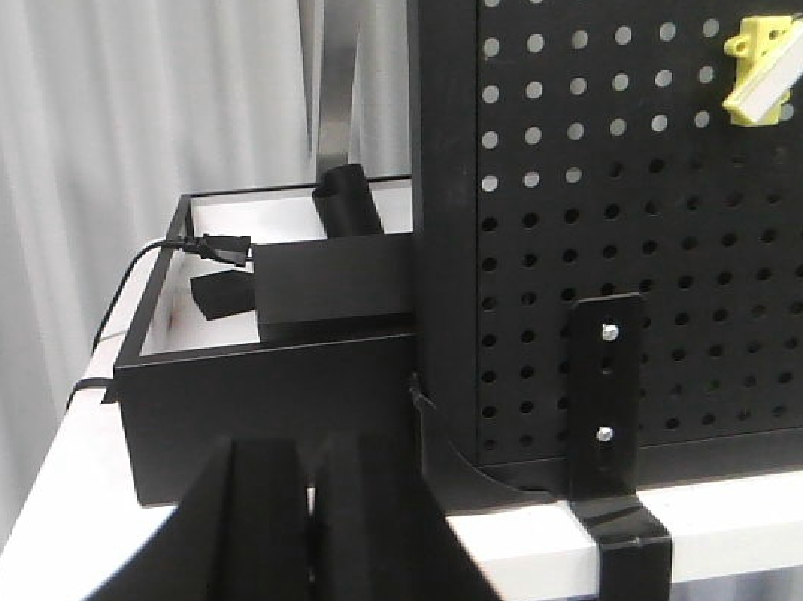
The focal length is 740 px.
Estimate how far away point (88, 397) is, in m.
0.461
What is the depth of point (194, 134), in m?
0.963
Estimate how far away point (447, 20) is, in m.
0.259
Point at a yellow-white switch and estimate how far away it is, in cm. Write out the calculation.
Pixel: (767, 48)
Opposite edges: (763, 126), (765, 17)
Size in pixels = sqrt((765 - 763)**2 + (126 - 17)**2) = 109 px
Physical size ~ 3.8 cm
Distance = focal length * physical size / size in pixels = 740 * 3.8 / 109 = 25.8 cm
